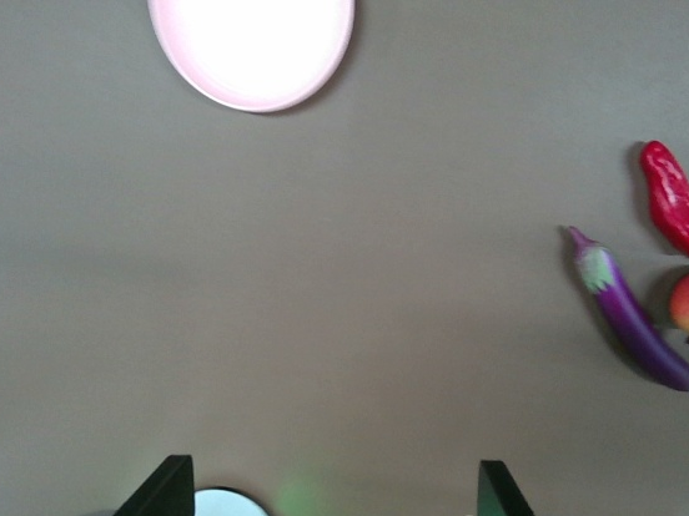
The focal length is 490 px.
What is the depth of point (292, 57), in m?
0.49
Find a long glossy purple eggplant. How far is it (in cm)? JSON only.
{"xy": [597, 267], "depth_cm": 51.7}
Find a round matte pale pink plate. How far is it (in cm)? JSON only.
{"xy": [256, 55], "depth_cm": 49.5}
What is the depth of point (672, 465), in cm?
62.7
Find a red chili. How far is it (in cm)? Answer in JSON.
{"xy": [678, 212], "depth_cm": 49.4}
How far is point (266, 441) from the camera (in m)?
0.66
